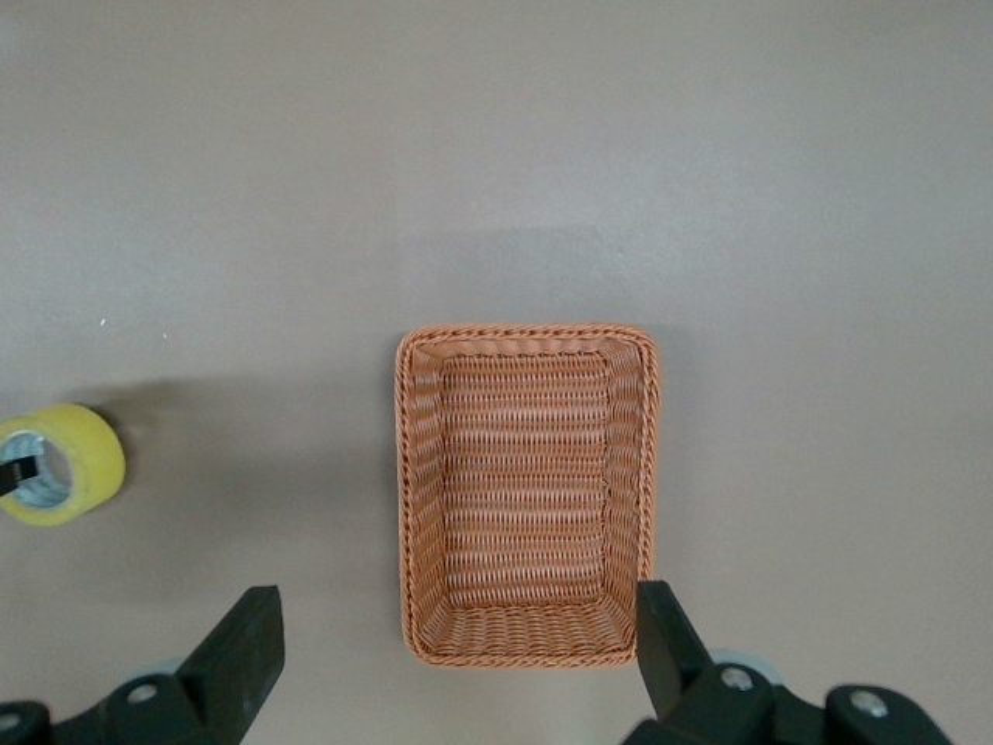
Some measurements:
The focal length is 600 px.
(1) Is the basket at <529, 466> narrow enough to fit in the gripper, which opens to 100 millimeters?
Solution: No
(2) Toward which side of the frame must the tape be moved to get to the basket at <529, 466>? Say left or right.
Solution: right
